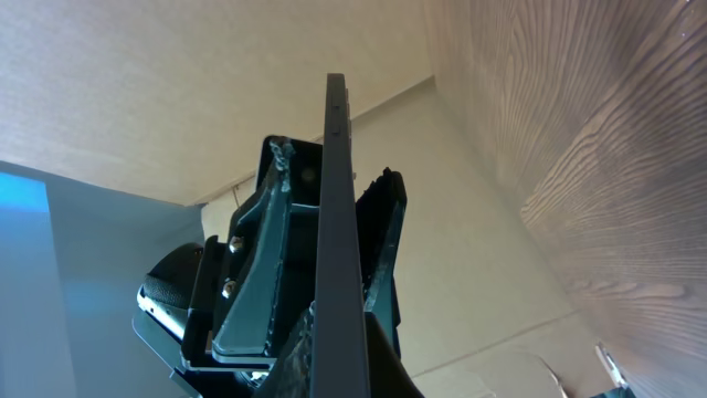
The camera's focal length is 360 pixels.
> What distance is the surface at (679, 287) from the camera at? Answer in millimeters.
Around 326 mm
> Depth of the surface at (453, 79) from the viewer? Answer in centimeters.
Around 69.9 cm
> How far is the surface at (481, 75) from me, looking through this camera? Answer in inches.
Around 21.0 in
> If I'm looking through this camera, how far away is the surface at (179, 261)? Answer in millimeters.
Around 237 mm
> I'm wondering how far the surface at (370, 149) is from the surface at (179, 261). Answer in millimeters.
Around 741 mm
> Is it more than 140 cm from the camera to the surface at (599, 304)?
Nope
